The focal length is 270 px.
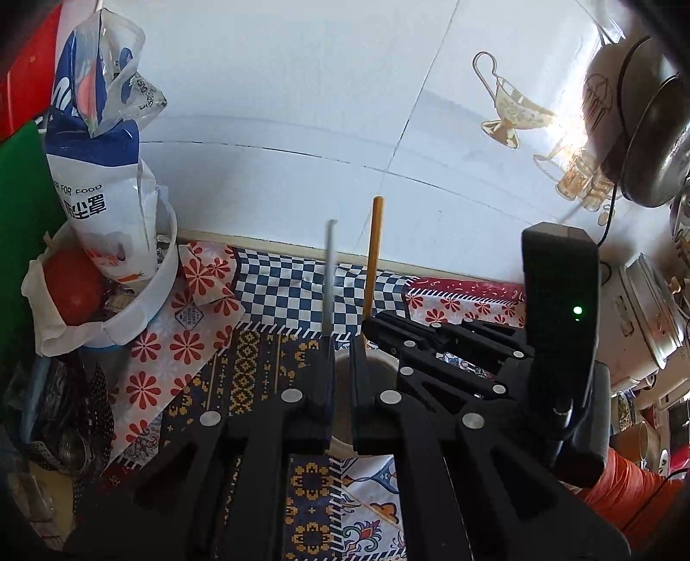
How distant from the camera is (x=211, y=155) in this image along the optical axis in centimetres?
22.8

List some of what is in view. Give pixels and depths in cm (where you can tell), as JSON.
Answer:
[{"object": "red tomato", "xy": [73, 285]}, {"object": "white plastic tub", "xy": [142, 298], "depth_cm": 17.9}, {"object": "blue-and-white bag", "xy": [99, 173]}]

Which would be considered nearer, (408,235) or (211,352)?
(211,352)

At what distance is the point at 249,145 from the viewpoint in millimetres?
225

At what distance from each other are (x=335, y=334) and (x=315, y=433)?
0.842ft

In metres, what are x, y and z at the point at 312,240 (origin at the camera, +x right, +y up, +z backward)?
(-0.043, 0.048, -0.331)

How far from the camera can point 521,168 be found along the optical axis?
9.33 inches

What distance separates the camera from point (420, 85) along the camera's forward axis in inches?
7.08

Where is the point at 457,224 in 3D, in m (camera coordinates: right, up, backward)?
(0.141, 0.067, -0.310)

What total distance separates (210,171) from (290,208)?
102mm

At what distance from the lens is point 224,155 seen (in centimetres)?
23.1

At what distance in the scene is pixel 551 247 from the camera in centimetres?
6.2

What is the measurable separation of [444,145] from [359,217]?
128 mm

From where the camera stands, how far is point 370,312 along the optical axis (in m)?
0.204

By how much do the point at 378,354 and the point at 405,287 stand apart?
0.183m

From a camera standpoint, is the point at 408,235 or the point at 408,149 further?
the point at 408,235

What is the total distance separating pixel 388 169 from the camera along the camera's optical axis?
0.254m

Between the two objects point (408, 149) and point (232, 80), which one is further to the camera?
point (408, 149)
